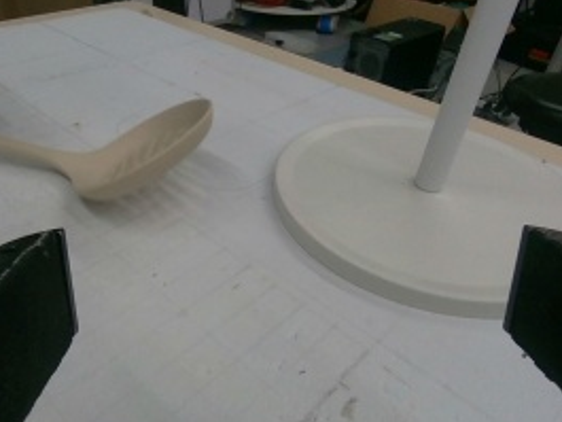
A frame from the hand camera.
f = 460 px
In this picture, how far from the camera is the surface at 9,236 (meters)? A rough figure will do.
0.26 m.
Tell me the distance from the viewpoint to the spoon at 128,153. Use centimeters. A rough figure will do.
32 cm.
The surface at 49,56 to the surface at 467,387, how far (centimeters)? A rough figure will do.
51 cm.
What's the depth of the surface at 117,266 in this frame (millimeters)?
246 mm.
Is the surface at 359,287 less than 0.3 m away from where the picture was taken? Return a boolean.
True
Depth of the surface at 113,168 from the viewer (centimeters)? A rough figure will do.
31 cm.
